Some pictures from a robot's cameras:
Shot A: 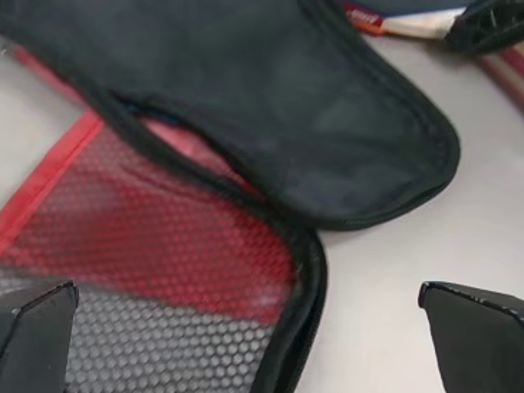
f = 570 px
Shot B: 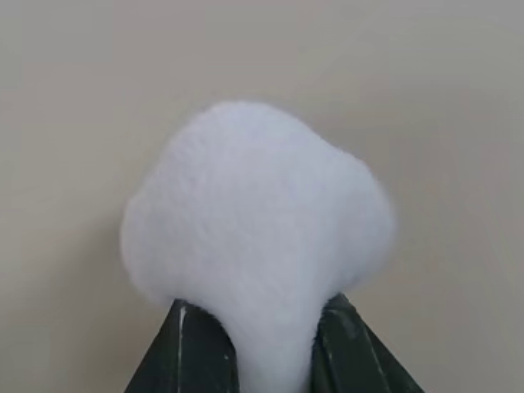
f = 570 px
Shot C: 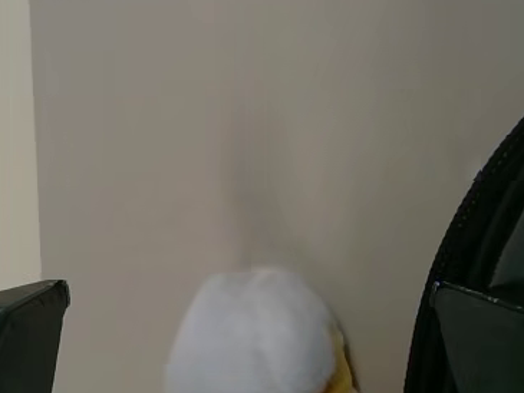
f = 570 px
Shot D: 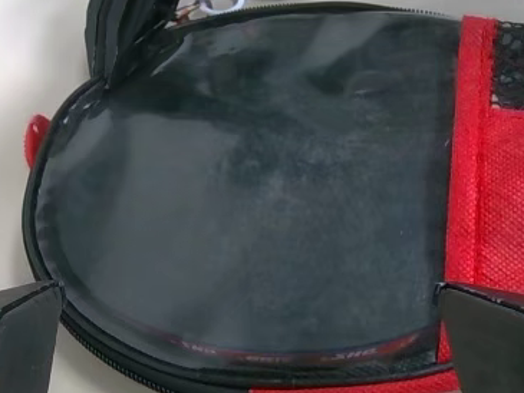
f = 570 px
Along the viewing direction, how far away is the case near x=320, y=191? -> 20.2 cm.
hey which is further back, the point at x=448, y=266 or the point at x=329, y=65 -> The point at x=329, y=65.
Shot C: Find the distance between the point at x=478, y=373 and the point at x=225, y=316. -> 8.2 cm.
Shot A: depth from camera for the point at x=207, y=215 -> 22.7 cm.
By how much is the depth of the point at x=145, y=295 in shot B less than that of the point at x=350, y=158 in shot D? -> 13.0 cm.
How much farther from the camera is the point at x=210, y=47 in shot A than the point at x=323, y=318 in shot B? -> 22.2 cm.
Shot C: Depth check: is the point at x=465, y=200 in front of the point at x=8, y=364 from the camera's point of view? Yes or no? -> No.
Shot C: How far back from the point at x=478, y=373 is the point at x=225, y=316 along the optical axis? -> 6.9 cm.
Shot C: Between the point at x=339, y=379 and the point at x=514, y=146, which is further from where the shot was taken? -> The point at x=339, y=379.
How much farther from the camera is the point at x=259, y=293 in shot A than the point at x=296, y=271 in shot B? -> 13.9 cm.
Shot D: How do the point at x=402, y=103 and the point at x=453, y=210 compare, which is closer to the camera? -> The point at x=453, y=210.
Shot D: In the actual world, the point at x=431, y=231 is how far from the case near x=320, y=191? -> 3.9 cm.
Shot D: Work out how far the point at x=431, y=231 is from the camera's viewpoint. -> 18.7 cm.
